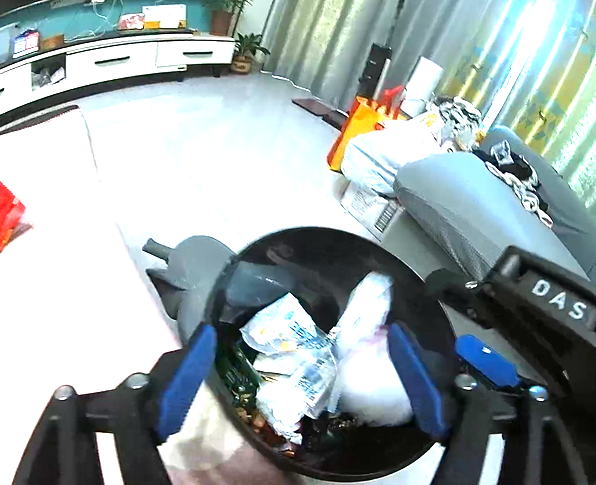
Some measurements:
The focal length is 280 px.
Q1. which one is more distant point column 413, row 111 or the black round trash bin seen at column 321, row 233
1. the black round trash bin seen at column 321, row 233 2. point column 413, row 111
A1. 2

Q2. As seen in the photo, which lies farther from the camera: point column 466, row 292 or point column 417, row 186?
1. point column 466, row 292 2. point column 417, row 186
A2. 2

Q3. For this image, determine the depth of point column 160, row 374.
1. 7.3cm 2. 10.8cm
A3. 1

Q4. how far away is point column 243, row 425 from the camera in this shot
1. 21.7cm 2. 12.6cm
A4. 2

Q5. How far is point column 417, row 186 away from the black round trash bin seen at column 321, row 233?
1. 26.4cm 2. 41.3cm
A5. 2

